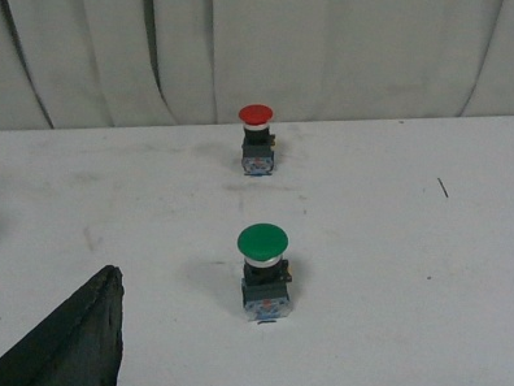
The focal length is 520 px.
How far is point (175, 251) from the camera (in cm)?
49.9
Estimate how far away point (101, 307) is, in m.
0.088
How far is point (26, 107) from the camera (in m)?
0.697
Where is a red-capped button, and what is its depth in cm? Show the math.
Position in the image: (255, 113)
Opposite edges: (239, 115), (271, 115)
Size in the image = 271 - 239 = 32 px
True size ≈ 3.6 cm
Depth = focal length × true size / size in the image = 520 × 3.6 / 32 = 58.5 cm
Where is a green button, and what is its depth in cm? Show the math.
Position in the image: (261, 242)
Opposite edges: (238, 243), (287, 243)
Size in the image = 287 - 238 = 49 px
True size ≈ 3.7 cm
Depth = focal length × true size / size in the image = 520 × 3.7 / 49 = 39.3 cm
